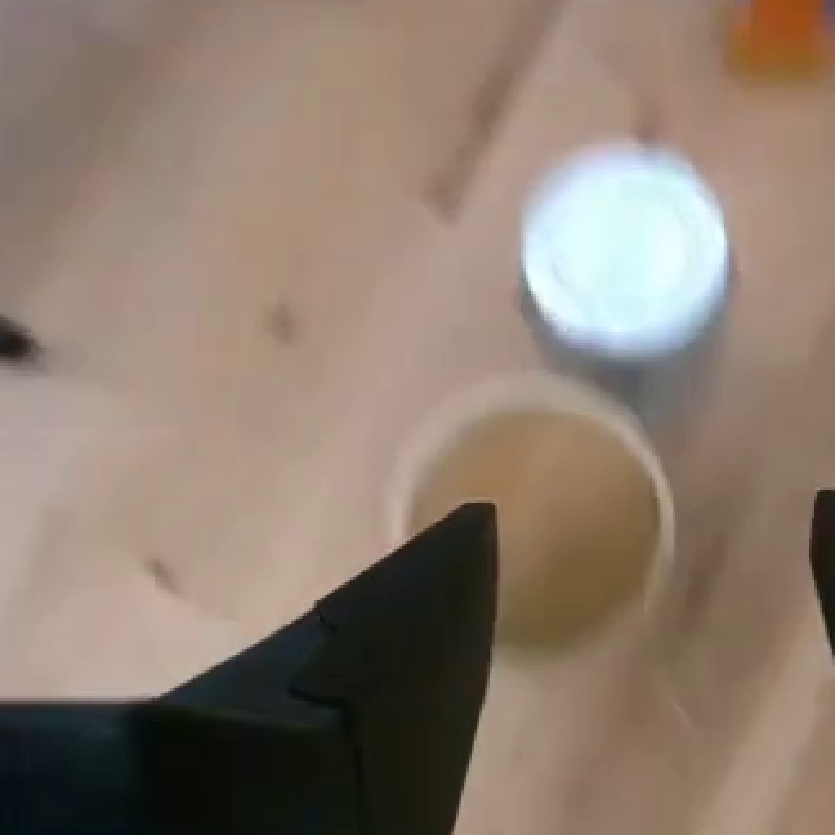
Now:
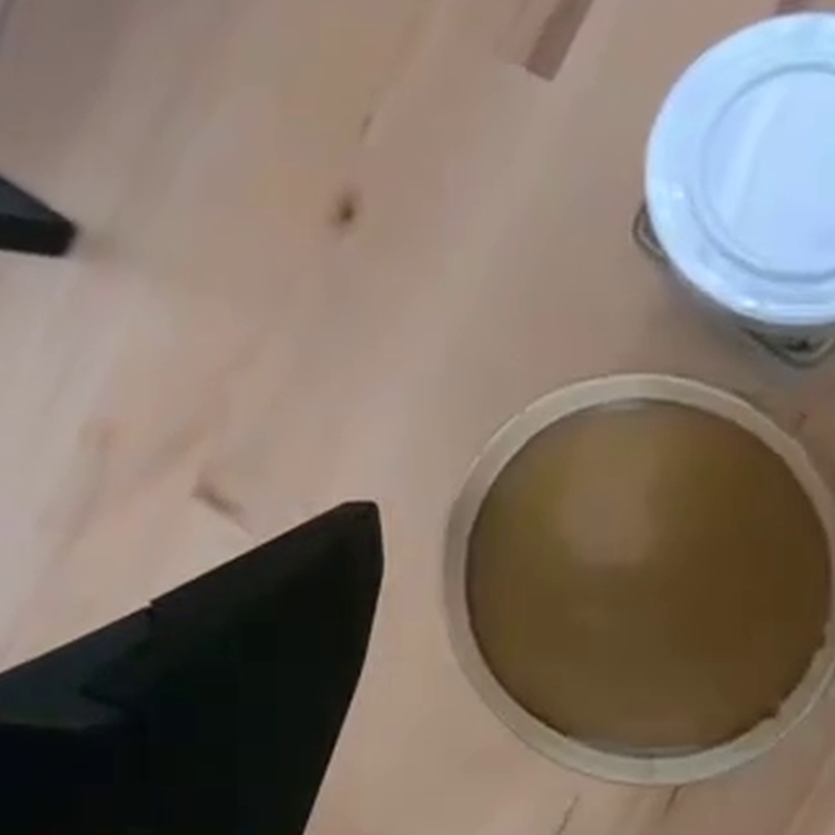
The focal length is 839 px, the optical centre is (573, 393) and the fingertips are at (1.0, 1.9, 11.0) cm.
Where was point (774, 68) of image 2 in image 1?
[606, 190]
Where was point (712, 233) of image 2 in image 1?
[574, 293]
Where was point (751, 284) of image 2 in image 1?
[601, 329]
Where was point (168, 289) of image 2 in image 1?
[123, 390]
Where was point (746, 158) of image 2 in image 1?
[591, 245]
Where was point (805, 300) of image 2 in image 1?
[636, 335]
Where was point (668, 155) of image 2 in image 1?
[539, 241]
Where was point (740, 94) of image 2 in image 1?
[582, 204]
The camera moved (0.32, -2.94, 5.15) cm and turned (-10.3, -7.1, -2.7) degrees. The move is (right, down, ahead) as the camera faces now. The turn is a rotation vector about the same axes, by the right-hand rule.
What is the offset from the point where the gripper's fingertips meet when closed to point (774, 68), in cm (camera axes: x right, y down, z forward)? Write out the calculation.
In image 1: (606, 190)
Lens distortion: small
Without the rotation = (606, 190) rotated by (10.3, 7.1, 2.7) degrees = (731, 21)
Disparity in y = 21 - 68 = -47 px
Pixels from centre = 21 - 393 = -372 px
Depth = (focal length · move down - pixels from centre · move ahead) / disparity = (839 · (-2.94) - (-372) · 5.15) / (-47) = (-2466.66 - (-1915.8)) / (-47) = -550.86 / (-47) = 11.7 cm
Right of the camera = (x - centre x) · depth / focal length = (774 - 573) · 11.7 / 839 = 2.8 cm
Down from the camera = (y - centre y) · depth / focal length = (68 - 393) · 11.7 / 839 = -4.5 cm
Offset = (right, down, depth) - fingertips = (2.8, -4.5, 11.7) - (1.0, 1.9, 11.0) = (1.8, -6.4, 0.7) cm
Between the fingers? no
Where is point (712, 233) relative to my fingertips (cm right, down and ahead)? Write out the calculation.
In image 1: (574, 293)
Lens distortion: small
Without the rotation = (574, 293) rotated by (10.3, 7.1, 2.7) degrees = (689, 136)
Disparity in y = 136 - 233 = -97 px
Pixels from centre = 136 - 393 = -257 px
Depth = (focal length · move down - pixels from centre · move ahead) / disparity = (839 · (-2.94) - (-257) · 5.15) / (-97) = (-2466.66 - (-1323.55)) / (-97) = -1143.11 / (-97) = 11.8 cm
Right of the camera = (x - centre x) · depth / focal length = (712 - 573) · 11.8 / 839 = 2.0 cm
Down from the camera = (y - centre y) · depth / focal length = (233 - 393) · 11.8 / 839 = -2.3 cm
Offset = (right, down, depth) - fingertips = (2.0, -2.3, 11.8) - (1.0, 1.9, 11.0) = (1.0, -4.2, 0.8) cm
Between the fingers? no
